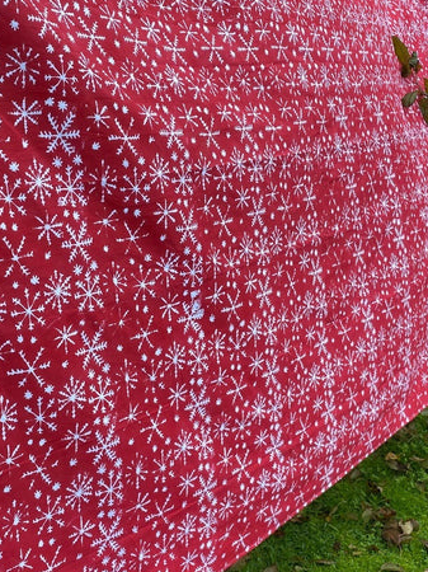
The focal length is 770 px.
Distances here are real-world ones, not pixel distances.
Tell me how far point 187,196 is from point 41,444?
60 cm

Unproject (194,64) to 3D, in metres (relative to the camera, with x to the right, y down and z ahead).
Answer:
(-0.04, -0.49, 1.72)

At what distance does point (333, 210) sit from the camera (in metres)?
2.20

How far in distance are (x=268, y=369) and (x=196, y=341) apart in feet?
0.96

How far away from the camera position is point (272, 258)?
1.92 metres

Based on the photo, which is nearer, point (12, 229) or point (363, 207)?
point (12, 229)

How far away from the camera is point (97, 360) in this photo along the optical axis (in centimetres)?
144

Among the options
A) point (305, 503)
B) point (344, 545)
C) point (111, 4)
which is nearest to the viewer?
point (111, 4)

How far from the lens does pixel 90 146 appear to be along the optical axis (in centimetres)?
143

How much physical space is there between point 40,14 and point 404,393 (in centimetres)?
183

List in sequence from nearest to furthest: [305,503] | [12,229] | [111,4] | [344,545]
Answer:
[12,229] → [111,4] → [305,503] → [344,545]

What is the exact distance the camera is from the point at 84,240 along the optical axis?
1414 mm

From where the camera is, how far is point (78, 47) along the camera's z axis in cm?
141

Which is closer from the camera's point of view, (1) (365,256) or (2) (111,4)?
(2) (111,4)

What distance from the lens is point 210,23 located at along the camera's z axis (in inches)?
70.9

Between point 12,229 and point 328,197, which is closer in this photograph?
point 12,229

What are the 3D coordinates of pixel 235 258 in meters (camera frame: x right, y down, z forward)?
(0.05, -0.06, 1.78)

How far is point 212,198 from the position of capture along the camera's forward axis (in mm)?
1711

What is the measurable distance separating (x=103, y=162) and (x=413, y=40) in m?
1.92

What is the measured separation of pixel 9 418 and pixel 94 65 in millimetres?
670

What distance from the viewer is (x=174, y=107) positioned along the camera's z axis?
5.32 feet

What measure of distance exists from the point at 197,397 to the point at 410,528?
1.54 metres

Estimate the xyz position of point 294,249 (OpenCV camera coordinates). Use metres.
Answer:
(0.20, -0.09, 2.00)
